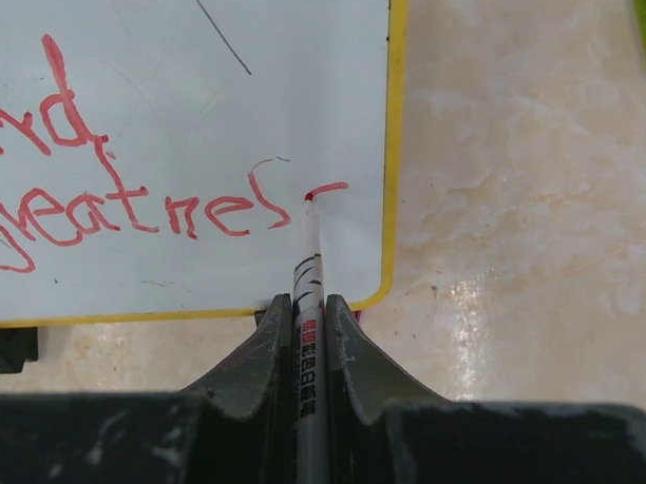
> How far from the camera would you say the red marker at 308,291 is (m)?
0.142
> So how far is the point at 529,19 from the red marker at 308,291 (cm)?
22.4
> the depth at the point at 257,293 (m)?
0.224
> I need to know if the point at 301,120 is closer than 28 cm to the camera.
Yes
